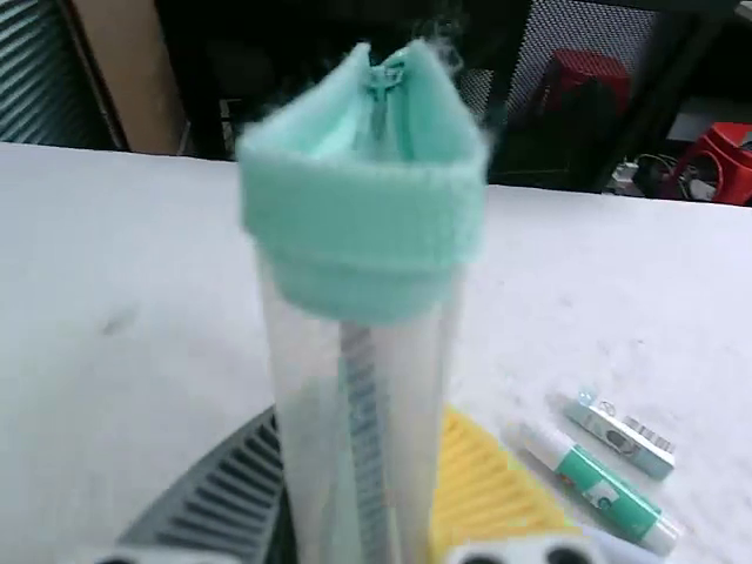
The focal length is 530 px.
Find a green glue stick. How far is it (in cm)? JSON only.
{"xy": [640, 522], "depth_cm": 27.3}
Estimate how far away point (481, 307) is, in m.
0.409
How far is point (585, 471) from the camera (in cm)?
29.1
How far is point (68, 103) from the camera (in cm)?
102.9
